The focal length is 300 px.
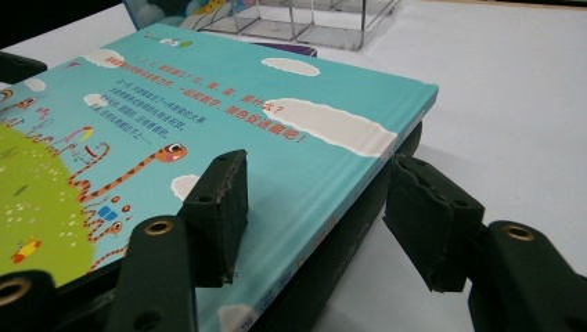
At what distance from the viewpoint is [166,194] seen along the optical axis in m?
0.118

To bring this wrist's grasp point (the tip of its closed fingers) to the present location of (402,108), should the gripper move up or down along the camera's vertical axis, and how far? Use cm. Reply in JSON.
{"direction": "up", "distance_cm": 3.6}

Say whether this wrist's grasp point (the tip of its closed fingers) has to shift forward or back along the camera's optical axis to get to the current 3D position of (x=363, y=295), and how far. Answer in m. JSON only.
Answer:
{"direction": "forward", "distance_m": 0.026}

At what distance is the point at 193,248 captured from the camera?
6.7cm

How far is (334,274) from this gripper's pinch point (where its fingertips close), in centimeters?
4.0

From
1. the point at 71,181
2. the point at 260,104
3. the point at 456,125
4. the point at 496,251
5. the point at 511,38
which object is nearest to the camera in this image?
the point at 496,251

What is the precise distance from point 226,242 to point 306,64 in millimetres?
156

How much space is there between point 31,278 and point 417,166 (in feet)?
0.301

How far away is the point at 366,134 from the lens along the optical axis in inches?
5.40

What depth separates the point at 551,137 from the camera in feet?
0.644

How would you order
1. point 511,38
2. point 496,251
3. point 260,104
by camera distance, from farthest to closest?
point 511,38
point 260,104
point 496,251

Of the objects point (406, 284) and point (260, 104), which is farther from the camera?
point (260, 104)

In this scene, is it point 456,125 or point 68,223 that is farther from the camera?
point 456,125

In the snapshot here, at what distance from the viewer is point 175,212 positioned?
0.108 meters

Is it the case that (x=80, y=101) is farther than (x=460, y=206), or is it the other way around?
(x=80, y=101)

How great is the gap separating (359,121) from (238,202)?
0.278ft

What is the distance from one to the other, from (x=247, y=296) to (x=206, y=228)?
0.080ft

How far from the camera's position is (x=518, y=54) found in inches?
10.70

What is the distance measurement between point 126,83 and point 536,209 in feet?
0.861

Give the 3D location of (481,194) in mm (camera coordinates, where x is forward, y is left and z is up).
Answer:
(170, -107, -16)

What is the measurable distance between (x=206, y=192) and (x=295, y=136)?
0.254 feet

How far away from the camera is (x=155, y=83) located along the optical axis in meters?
0.203

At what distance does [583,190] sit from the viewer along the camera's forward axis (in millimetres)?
166

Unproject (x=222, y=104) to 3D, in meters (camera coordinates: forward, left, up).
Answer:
(0.177, 0.041, 0.036)

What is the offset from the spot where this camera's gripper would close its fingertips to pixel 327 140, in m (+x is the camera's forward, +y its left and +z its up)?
(0.025, -0.007, 0.018)

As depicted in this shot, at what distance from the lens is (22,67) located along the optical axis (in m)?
0.224

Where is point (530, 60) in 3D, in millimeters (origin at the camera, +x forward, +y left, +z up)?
(264, -210, 94)
